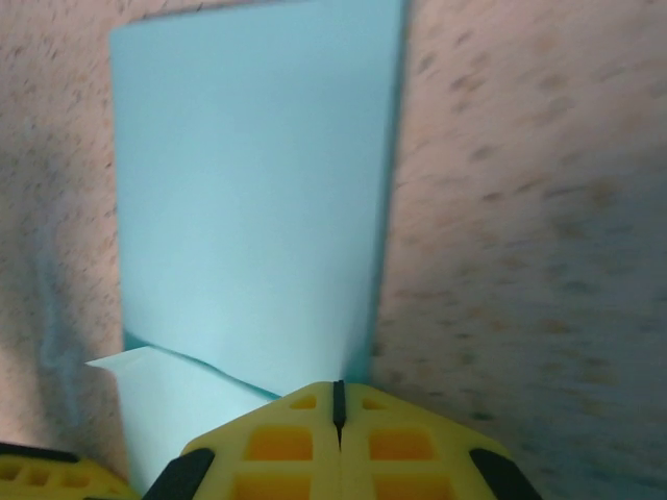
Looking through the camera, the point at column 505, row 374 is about 7.6 cm away.
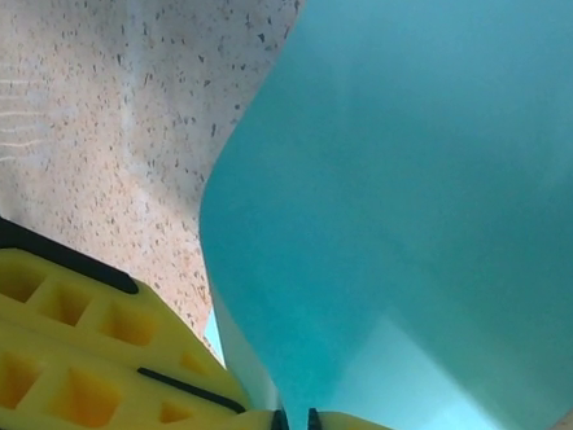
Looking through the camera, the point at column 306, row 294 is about 13.6 cm away.
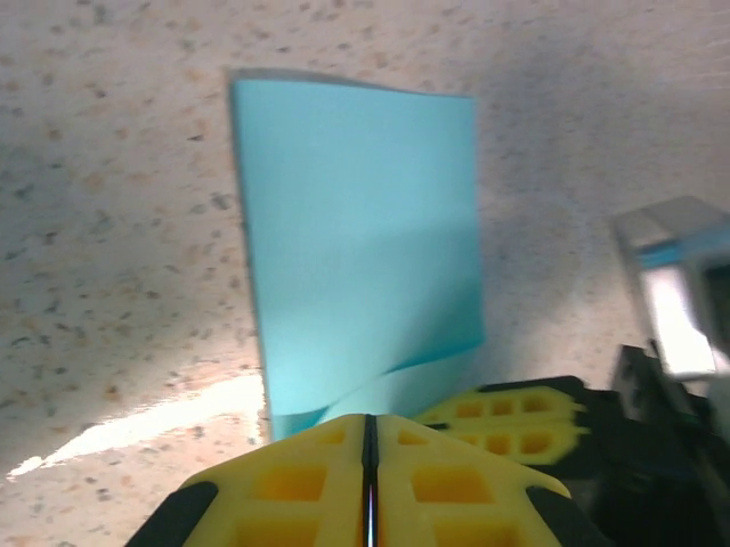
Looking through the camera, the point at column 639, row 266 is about 11.1 cm away.
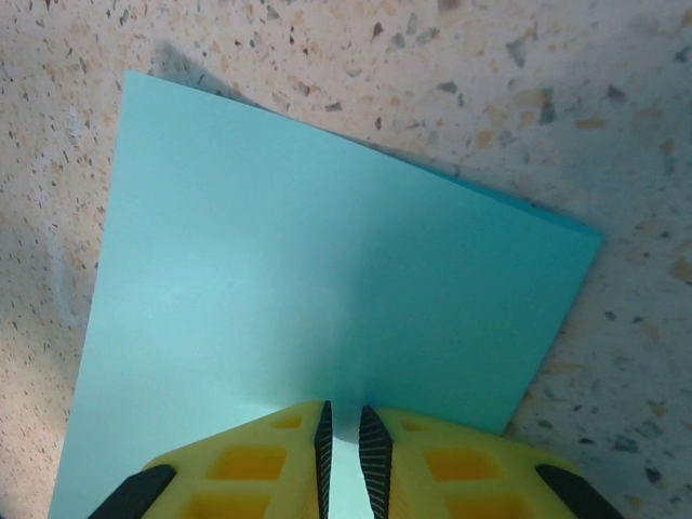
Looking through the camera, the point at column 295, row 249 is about 8.4 cm away.
